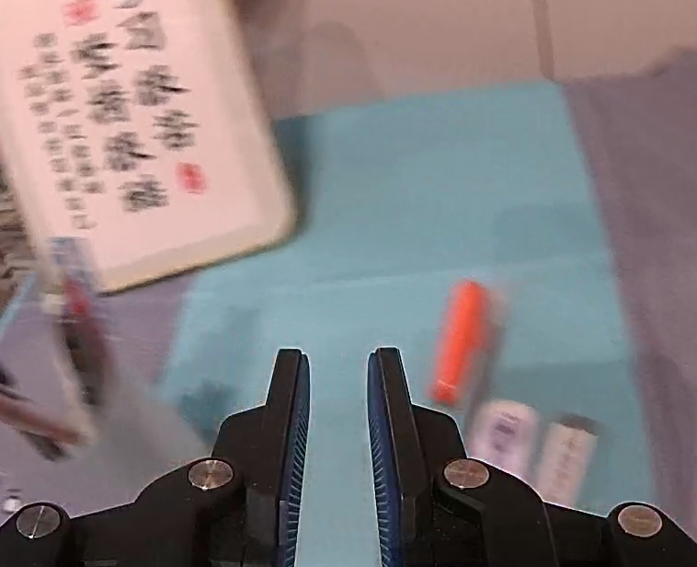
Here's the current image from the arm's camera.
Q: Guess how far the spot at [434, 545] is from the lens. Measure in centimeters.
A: 7.4
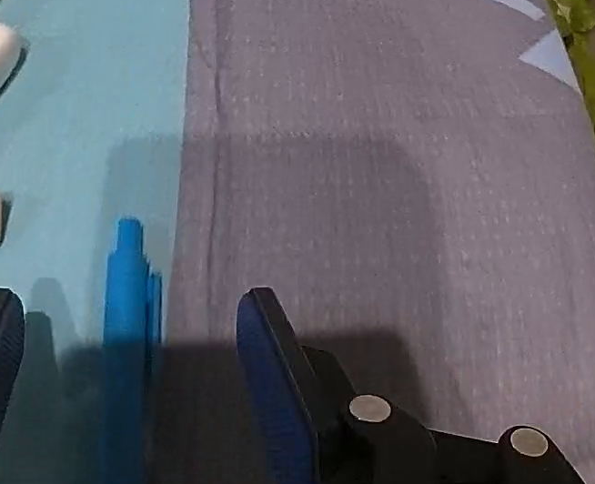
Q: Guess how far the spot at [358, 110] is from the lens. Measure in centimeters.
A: 17.3
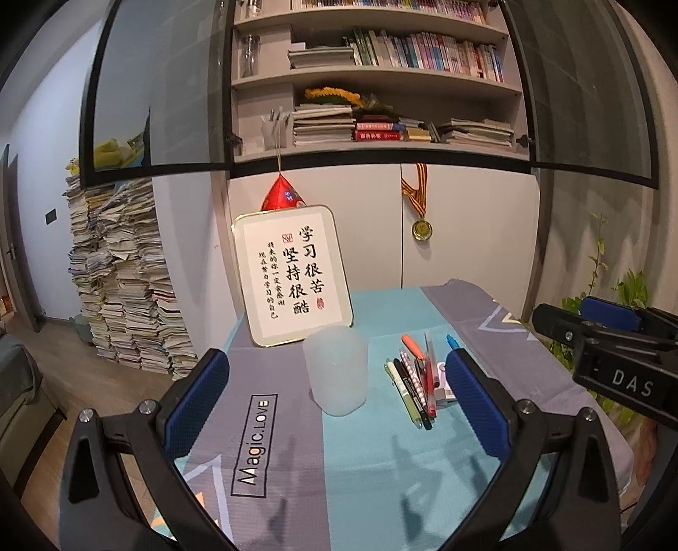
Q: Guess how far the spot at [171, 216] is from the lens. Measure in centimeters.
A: 66.8
